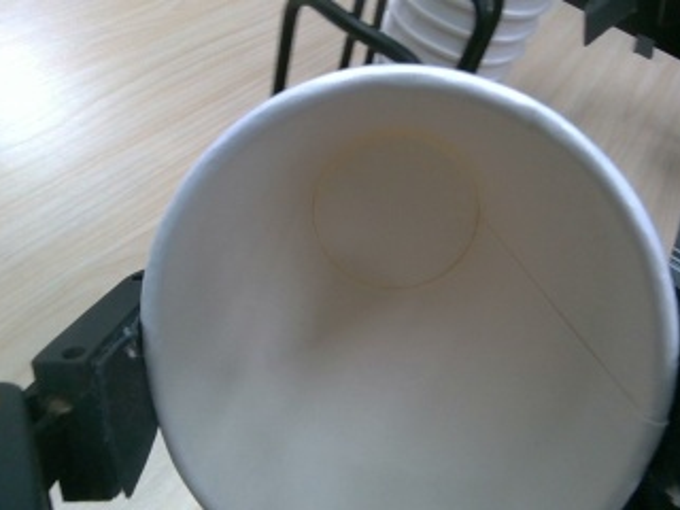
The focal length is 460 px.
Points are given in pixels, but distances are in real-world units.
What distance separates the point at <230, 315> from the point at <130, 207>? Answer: About 19 cm apart.
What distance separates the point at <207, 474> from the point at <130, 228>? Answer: About 20 cm apart.
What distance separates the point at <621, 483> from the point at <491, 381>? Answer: About 3 cm apart.
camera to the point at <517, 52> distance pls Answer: Close to 28 cm.
